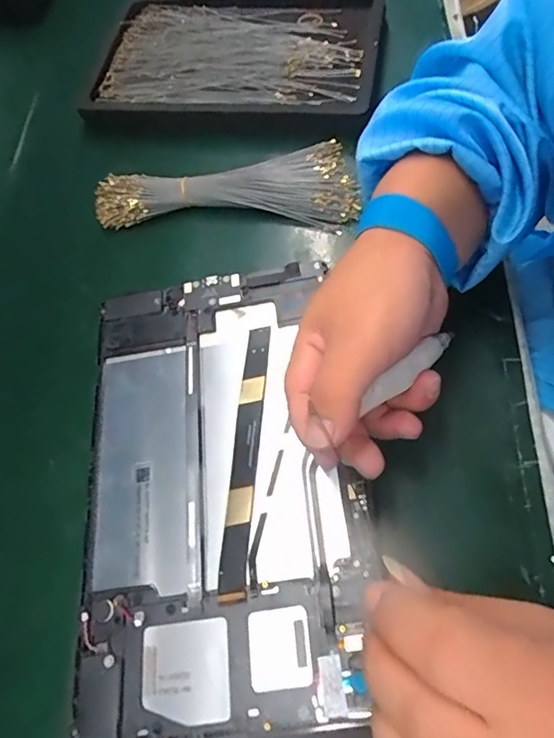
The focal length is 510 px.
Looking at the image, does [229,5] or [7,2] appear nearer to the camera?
[229,5]

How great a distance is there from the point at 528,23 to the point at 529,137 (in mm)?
55

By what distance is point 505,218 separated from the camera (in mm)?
237

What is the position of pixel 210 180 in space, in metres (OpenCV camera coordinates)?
(-0.049, -0.141, 0.376)

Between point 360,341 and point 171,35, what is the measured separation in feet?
1.291

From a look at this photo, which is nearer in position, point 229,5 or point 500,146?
point 500,146

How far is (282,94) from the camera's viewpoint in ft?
1.310

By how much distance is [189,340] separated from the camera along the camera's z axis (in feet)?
1.028

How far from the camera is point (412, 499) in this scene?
28.2 cm

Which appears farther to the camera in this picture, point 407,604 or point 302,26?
point 302,26

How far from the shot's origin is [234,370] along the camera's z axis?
0.300 metres

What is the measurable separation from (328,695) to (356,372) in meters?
0.145

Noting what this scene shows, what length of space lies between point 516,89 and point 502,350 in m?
0.145

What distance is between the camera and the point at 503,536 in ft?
0.861

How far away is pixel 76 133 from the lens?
43.7 centimetres

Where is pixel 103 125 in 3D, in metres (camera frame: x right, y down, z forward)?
(-0.142, -0.202, 0.419)

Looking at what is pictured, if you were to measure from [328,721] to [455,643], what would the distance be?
11.2cm

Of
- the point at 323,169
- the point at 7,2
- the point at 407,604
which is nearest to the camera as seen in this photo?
the point at 407,604

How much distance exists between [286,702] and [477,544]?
119mm

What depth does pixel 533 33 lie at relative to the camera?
23.0 centimetres

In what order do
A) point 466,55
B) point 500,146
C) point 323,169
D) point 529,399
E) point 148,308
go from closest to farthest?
point 500,146 → point 466,55 → point 529,399 → point 148,308 → point 323,169

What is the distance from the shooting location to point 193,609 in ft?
0.836

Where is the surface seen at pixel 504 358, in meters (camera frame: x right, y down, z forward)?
(0.139, -0.006, 0.299)
